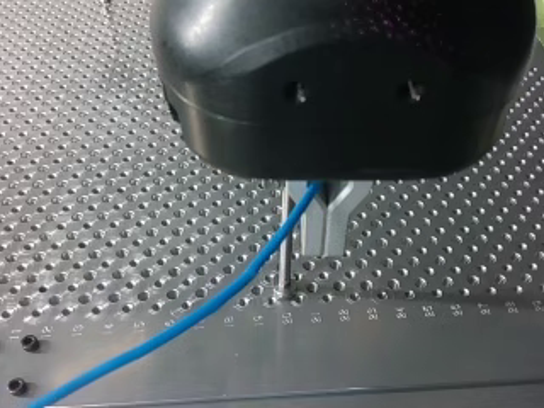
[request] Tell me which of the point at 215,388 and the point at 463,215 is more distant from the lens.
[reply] The point at 463,215.
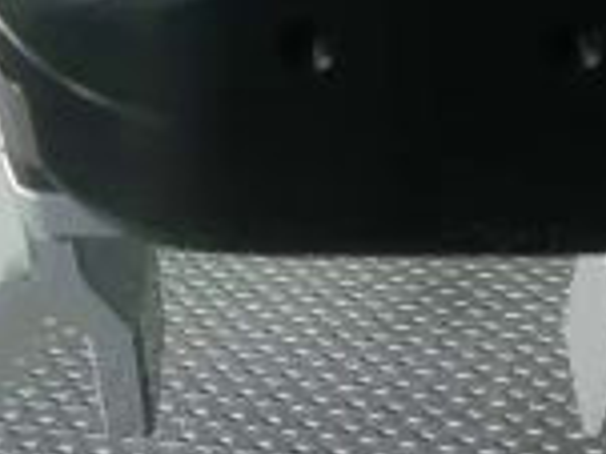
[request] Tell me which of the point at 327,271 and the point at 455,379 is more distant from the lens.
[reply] The point at 327,271.
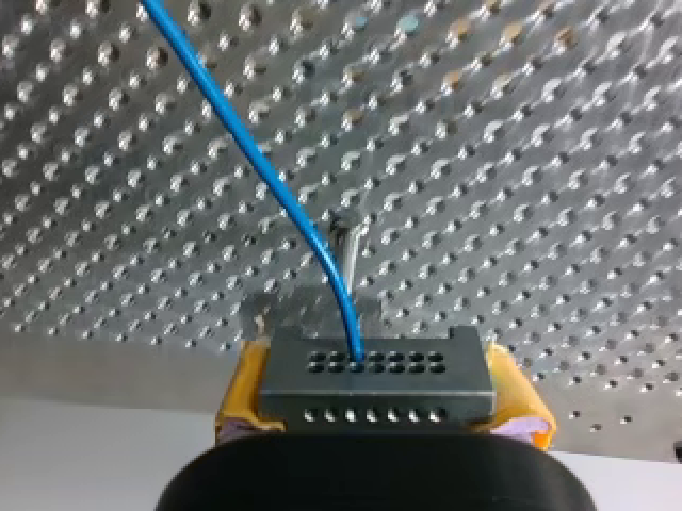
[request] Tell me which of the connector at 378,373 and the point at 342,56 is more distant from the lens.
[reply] The point at 342,56.
